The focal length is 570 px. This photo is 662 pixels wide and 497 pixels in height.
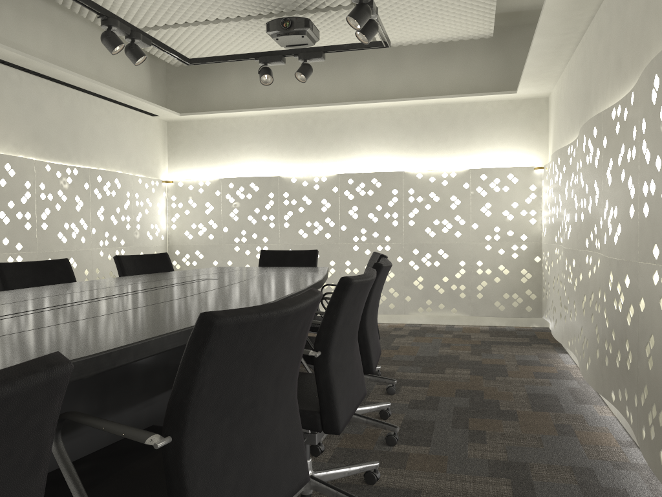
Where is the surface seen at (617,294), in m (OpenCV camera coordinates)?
(1.15, 0.18, 2.29)

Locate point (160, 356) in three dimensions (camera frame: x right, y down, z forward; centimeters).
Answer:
(-52, 33, 175)

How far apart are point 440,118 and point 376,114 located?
60 cm

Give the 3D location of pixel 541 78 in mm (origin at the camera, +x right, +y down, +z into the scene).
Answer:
(1608, -1297, 4381)

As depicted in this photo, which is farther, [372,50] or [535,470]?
[372,50]

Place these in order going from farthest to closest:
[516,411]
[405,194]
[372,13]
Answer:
1. [405,194]
2. [372,13]
3. [516,411]

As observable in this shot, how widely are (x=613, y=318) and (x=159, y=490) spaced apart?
199cm

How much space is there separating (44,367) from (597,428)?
2.52m

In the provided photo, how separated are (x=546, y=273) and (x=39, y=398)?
449 centimetres

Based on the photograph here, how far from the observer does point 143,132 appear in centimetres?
548

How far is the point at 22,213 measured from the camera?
12.9ft

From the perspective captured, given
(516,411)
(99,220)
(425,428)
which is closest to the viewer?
(425,428)

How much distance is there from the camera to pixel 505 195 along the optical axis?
16.4 feet

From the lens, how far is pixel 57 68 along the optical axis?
13.0 ft

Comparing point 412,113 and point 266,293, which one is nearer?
point 266,293

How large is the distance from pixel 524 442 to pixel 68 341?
1878 mm

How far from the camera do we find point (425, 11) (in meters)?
4.24

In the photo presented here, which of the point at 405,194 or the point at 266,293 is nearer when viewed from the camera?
the point at 266,293

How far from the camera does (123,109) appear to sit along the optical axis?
5.18 meters

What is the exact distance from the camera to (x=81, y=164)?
461cm

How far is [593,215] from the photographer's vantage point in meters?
2.87

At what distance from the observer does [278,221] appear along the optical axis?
550cm

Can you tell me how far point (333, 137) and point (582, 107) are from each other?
2.52m
